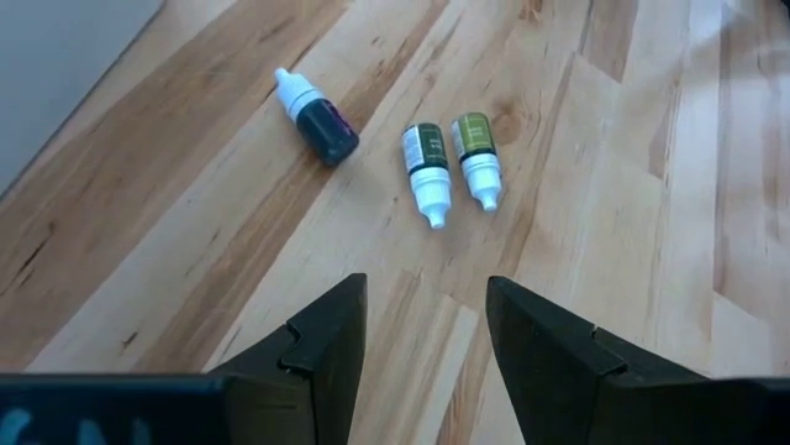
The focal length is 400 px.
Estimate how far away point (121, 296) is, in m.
0.138
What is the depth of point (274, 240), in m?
0.163
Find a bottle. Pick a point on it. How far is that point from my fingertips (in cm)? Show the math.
Where the fingertips would meet: pixel (435, 296), depth ≈ 11.0 cm
Bottle: pixel (330, 136), depth ≈ 17.4 cm
Ahead = object depth − fingertip depth = 17.4 − 11.0 = 6.4 cm
Right of the fingertips ≈ -4.0 cm
Down from the fingertips ≈ -5.8 cm
Total distance = √(ahead² + right² + down²) = √(6.4² + (-4.0)² + (-5.8)²) = 9.5 cm
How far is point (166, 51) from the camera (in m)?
0.178
